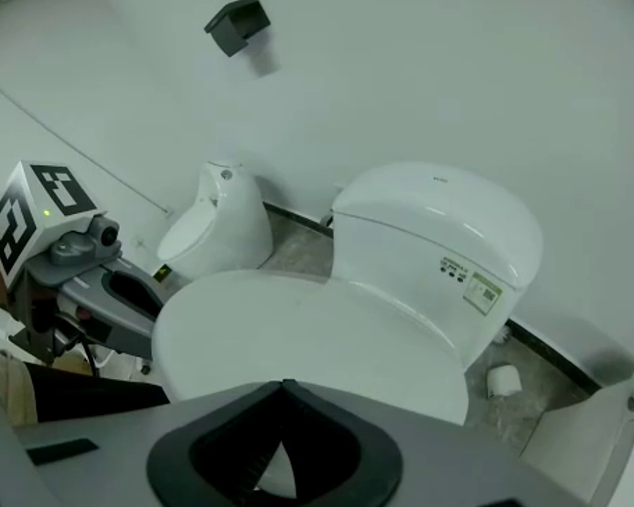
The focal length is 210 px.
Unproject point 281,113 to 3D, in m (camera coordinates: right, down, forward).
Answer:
(-0.120, -0.544, 0.738)

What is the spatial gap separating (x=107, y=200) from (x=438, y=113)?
1792 mm

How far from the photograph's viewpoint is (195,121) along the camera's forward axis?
3.923 feet

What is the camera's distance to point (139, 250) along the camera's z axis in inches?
51.68

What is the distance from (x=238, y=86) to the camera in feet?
2.44

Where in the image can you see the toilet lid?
[310, 339]

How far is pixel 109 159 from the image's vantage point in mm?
939

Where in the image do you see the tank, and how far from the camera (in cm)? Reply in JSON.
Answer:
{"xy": [437, 240], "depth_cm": 31.3}

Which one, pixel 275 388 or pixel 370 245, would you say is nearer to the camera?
pixel 275 388

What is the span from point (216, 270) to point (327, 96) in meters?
0.93

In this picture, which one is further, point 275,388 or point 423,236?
point 423,236

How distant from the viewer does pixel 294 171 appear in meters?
1.00

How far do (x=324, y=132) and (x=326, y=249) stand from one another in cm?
65.4

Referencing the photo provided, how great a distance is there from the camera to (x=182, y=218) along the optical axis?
1019 mm

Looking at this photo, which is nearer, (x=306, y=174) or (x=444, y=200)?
(x=444, y=200)

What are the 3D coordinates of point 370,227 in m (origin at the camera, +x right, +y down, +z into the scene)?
(0.100, -0.050, 0.396)

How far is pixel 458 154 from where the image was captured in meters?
0.46

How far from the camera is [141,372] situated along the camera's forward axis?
35.82 inches

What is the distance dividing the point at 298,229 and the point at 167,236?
0.79 meters
